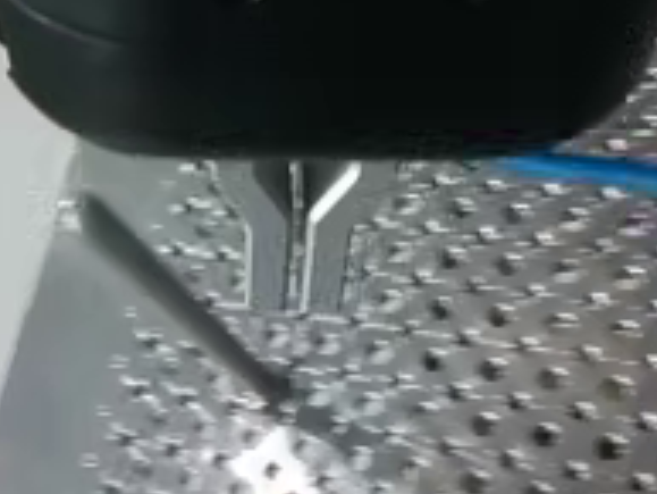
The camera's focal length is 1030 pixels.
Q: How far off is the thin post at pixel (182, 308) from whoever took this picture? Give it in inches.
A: 11.9 in.
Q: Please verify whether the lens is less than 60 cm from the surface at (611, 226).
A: Yes.
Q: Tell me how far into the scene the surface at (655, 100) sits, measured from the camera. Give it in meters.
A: 0.396 m.
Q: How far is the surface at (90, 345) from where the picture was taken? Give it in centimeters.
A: 41.1 cm.
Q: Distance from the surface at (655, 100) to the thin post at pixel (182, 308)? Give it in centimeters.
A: 20.0 cm.
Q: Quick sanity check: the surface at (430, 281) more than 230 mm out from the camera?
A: Yes.
